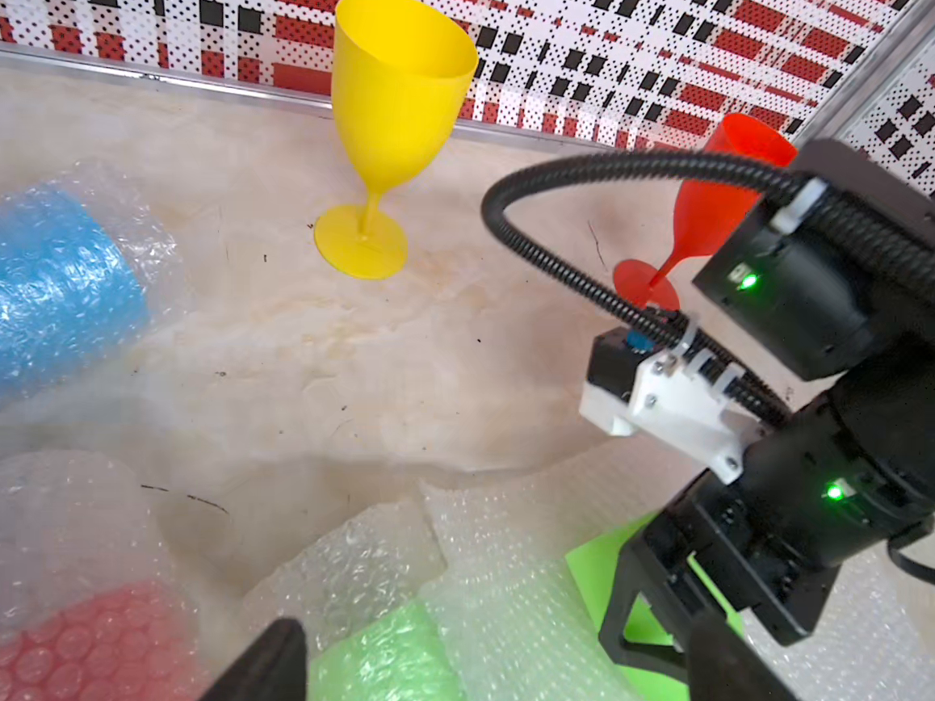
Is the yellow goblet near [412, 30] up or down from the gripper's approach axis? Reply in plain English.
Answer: In the gripper's frame, pointing straight at the yellow goblet near [412, 30] requires the gripper to move up.
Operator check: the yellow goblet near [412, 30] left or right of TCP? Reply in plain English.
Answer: In the photo, the yellow goblet near [412, 30] is found to the left of the gripper.
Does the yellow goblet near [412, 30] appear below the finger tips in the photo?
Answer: No.
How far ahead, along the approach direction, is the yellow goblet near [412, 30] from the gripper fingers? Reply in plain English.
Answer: The forward distance from the fingertips along the gripper's pointing direction to the yellow goblet near [412, 30] is 334 mm.
